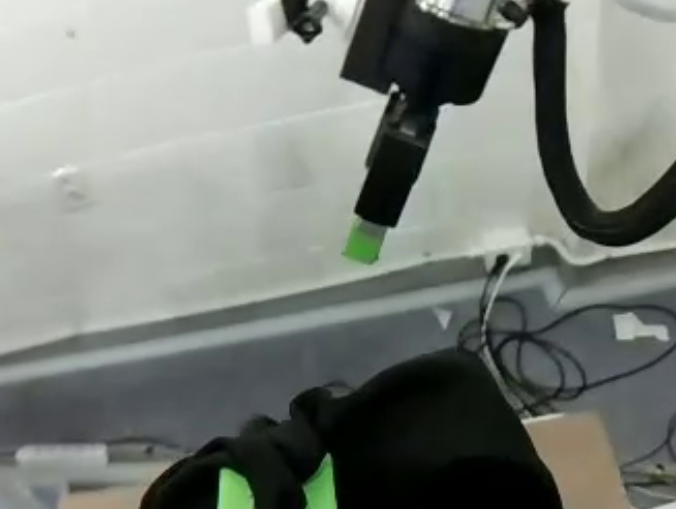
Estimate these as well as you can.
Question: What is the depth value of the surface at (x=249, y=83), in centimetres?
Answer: 154.4 centimetres

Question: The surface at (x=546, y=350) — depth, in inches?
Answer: 73.4 inches

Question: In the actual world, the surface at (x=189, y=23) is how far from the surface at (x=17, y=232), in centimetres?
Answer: 71.5 centimetres

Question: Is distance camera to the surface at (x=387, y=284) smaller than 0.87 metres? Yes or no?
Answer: no

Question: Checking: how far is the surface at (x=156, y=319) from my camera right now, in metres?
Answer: 2.028 metres

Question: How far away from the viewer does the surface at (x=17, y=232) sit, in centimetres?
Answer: 174.6 centimetres

